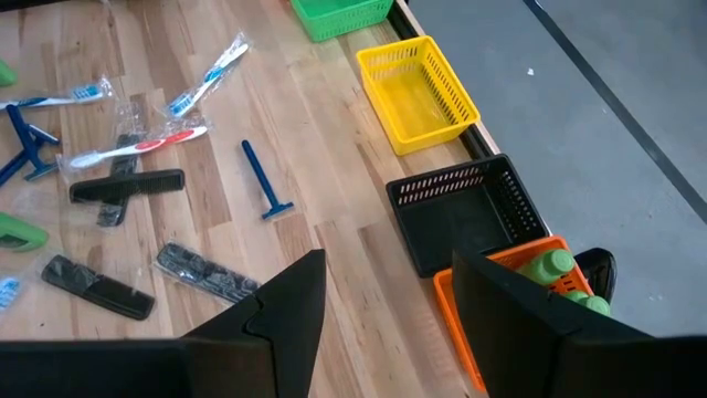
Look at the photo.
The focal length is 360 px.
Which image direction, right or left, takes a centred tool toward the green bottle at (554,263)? Right.
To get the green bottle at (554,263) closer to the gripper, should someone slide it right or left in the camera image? Left.
